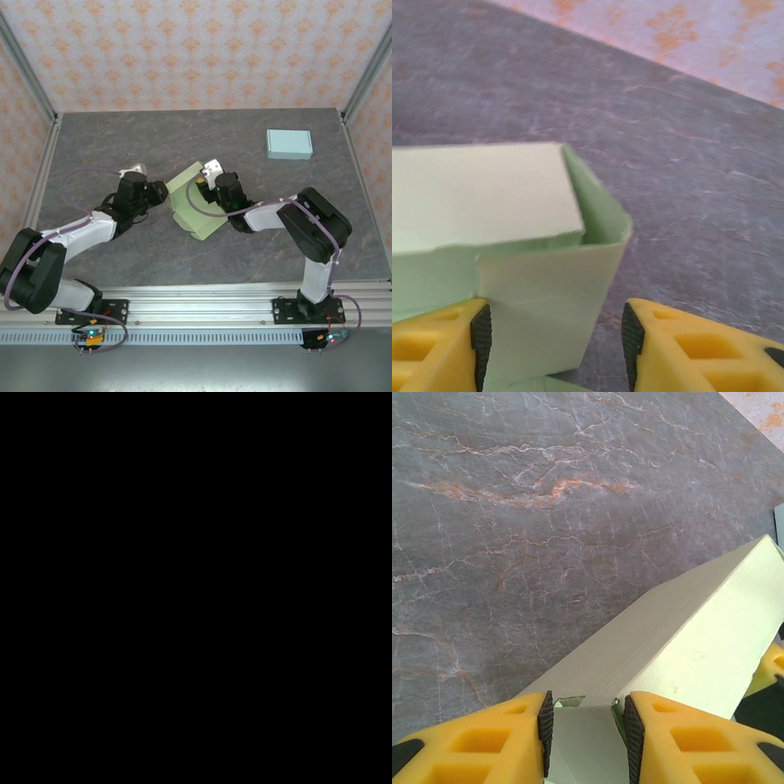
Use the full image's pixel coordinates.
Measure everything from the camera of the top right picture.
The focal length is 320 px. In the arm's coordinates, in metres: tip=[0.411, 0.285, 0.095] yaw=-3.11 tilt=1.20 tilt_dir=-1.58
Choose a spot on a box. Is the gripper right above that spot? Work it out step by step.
Box: pixel (431, 195)
Spot straight below the gripper: (541, 364)
Error right in the picture ≈ -0.039 m
Error up in the picture ≈ 0.023 m
Picture right, in the arm's axes = (cos(yaw), sin(yaw)) = (cos(-3.11), sin(-3.11)) = (-1.000, -0.032)
Picture up, in the arm's axes = (-sin(yaw), cos(yaw)) = (0.032, -1.000)
Move = error right · picture right + error up · picture up = -0.039 · (-1.000, -0.032) + 0.023 · (0.032, -1.000) = (0.040, -0.022) m
New position = tip + move = (0.411, 0.285) + (0.040, -0.022) = (0.451, 0.263) m
Length of the move = √(0.040² + (-0.022)²) = 0.046 m
Lined up (within 0.02 m)? 0.046 ≥ 0.02, so no
